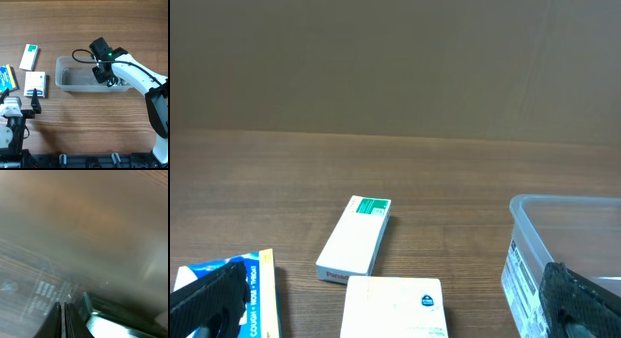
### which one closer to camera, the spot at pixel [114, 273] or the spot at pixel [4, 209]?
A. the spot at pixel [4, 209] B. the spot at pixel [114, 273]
A.

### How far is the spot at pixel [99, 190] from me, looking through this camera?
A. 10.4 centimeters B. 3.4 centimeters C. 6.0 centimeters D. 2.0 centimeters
A.

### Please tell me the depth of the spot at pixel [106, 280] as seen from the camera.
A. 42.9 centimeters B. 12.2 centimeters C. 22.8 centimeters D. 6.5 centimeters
B.

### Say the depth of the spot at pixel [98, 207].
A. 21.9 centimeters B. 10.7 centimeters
B.

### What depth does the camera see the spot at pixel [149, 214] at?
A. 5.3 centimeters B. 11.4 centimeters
B.

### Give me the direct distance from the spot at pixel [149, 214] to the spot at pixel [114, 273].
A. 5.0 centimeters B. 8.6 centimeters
A.

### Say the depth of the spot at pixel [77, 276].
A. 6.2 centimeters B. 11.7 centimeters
B.

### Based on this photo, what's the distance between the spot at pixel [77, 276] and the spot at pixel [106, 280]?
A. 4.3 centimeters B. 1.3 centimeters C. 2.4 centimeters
C.

